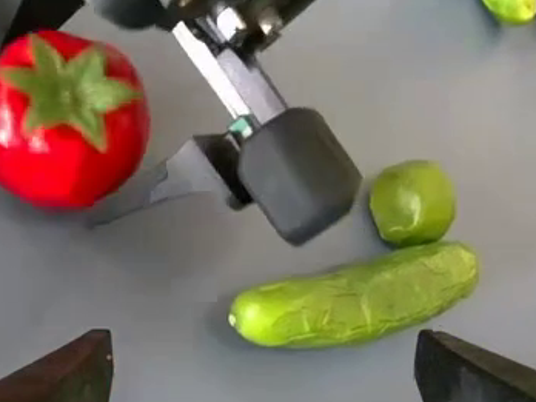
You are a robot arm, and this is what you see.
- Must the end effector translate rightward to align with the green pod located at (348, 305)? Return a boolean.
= true
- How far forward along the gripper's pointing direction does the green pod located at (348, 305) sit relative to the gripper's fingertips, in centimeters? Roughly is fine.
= 11
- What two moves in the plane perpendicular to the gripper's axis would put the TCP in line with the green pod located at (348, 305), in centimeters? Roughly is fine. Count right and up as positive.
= (5, -4)
